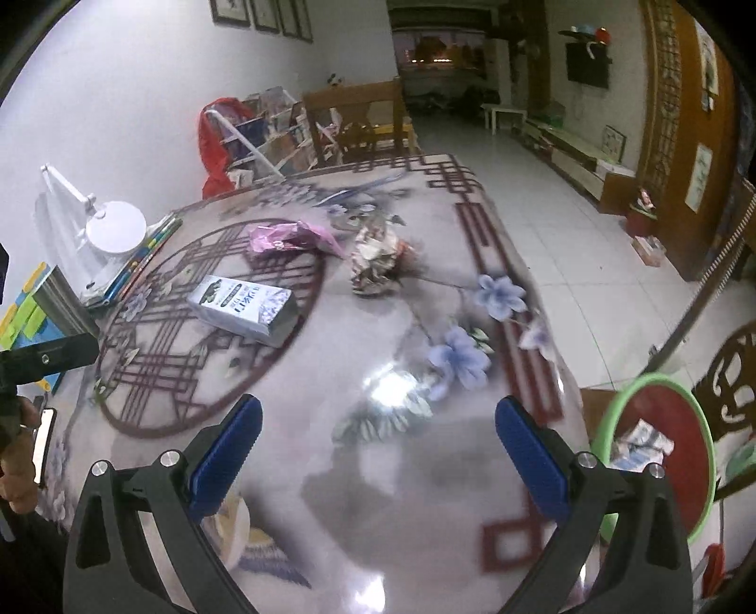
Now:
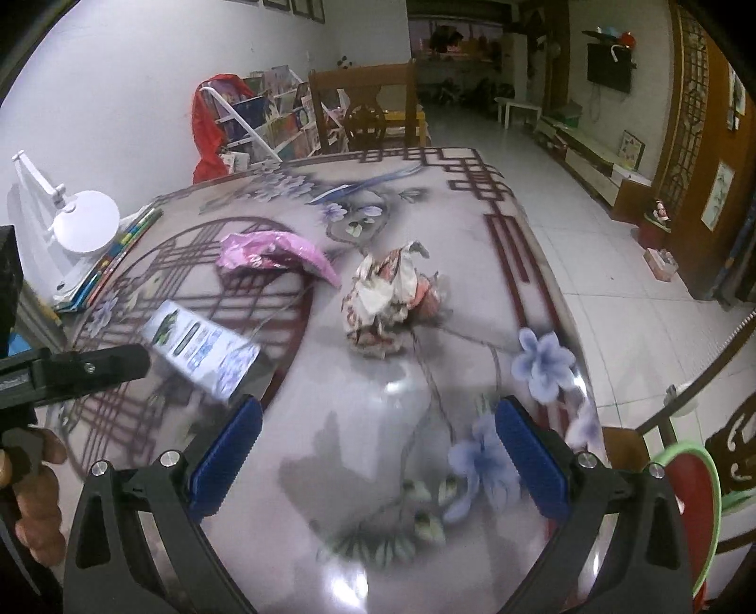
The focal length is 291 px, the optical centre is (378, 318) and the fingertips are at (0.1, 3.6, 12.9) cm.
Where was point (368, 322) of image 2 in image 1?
[366, 267]
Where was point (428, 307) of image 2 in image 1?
[408, 259]
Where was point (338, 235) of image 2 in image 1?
[341, 226]
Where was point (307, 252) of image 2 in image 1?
[320, 231]
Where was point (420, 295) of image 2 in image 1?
[400, 248]
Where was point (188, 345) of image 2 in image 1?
[233, 298]
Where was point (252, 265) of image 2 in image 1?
[276, 248]
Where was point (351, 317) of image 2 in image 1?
[355, 266]
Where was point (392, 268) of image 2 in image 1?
[380, 232]
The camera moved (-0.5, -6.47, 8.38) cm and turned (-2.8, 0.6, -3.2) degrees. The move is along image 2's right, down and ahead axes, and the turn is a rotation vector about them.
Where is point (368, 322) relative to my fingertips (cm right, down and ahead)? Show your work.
Same point in image 1: (366, 267)
Lens distortion: small
Without the rotation = (366, 267) rotated by (2.8, -0.6, 3.2) degrees = (366, 252)
Disparity in y = 252 - 322 = -70 px
Pixels from centre = 252 - 318 = -66 px
Depth = (focal length * move down - pixels from centre * move ahead) / disparity = (291 * (-6.47) - (-66) * 8.38) / (-70) = (-1882.77 - (-553.08)) / (-70) = -1329.69 / (-70) = 19.0 cm
Right of the camera = (x - centre x) * depth / focal length = (368 - 378) * 19.0 / 291 = -0.7 cm
Down from the camera = (y - centre y) * depth / focal length = (322 - 318) * 19.0 / 291 = 0.3 cm
Offset = (right, down, depth) - fingertips = (-0.7, 0.3, 19.0) - (0.1, 3.6, 12.9) = (-0.8, -3.3, 6.1) cm
Between the fingers? no
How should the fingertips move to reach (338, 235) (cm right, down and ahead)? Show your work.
Same point in image 1: (341, 226)
Lens distortion: too large to triangulate
Estimated depth: about 32.7 cm
Right of the camera: about -4.6 cm
Down from the camera: about -9.6 cm
Offset = (right, down, depth) - fingertips = (-4.6, -9.6, 32.7) - (0.1, 3.6, 12.9) = (-4.7, -13.2, 19.8) cm
Between the fingers? no
